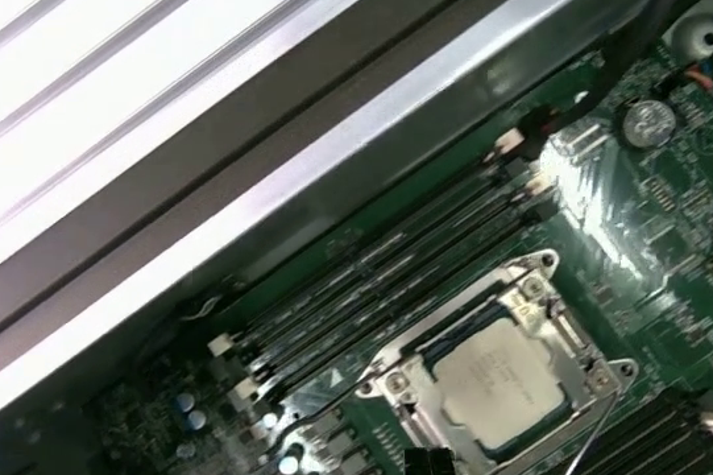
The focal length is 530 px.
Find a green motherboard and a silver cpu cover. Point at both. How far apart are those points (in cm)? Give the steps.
Green motherboard: at (664, 234), depth ≈ 21.8 cm
Silver cpu cover: at (497, 379), depth ≈ 21.2 cm
Gap in the image plane ≈ 9.3 cm
Depth gap = 21.8 - 21.2 = 0.6 cm
Straight-line distance = √(gap in the image plane² + depth gap²) = √(9.3² + 0.6²) = 9.3 cm
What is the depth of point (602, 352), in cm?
21.8
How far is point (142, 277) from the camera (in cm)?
8.1
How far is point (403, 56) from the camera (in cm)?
7.9
